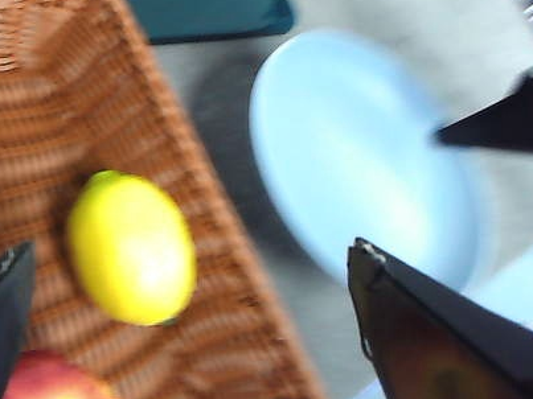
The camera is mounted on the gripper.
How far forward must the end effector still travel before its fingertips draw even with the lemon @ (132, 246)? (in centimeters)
14.3 cm.
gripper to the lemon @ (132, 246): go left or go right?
Left.
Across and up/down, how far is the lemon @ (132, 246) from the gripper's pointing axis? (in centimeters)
Left by 3.0 cm, down by 7.6 cm.
